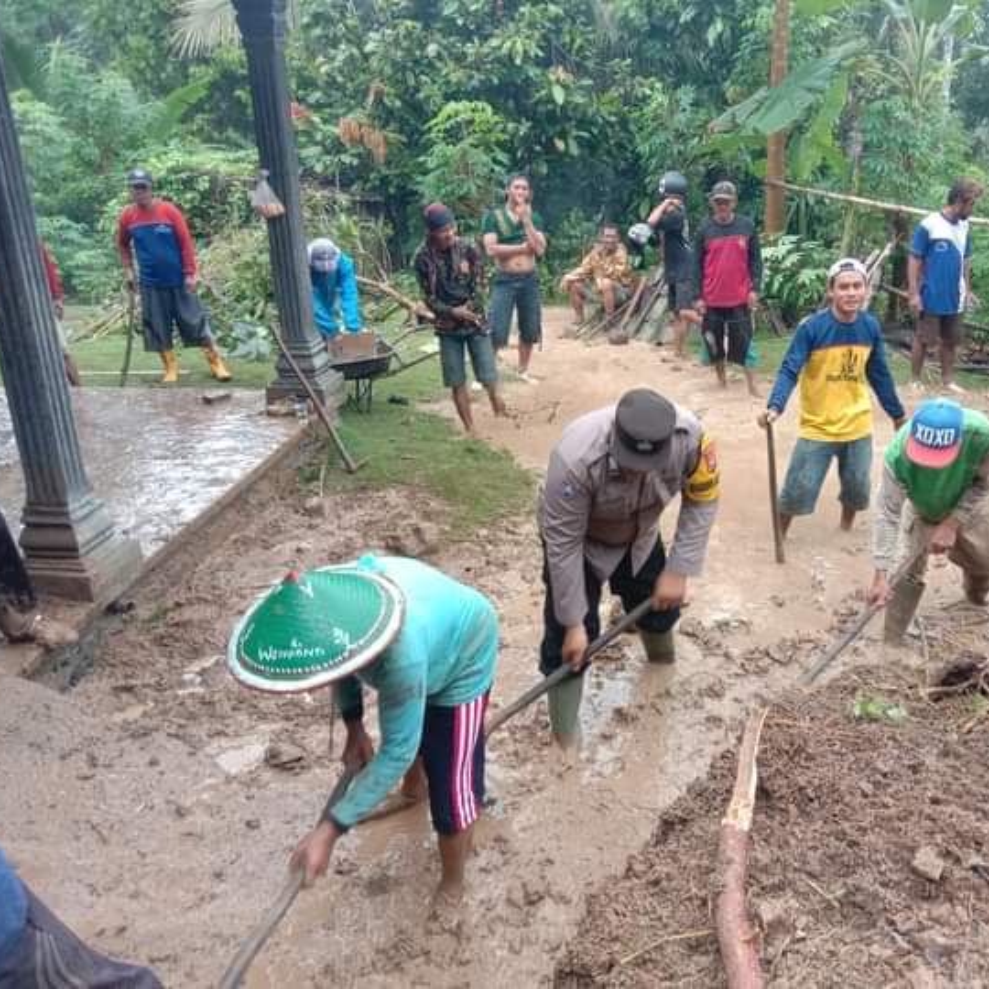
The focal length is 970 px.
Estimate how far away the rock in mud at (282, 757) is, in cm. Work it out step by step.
Edge pixels: (265, 756), (306, 756)
Physical size ≈ 15.9 cm
Size in the image = 306 - 265 = 41 px
Depth = focal length · physical size / size in the image = 970 · 15.9 / 41 = 376.2 cm
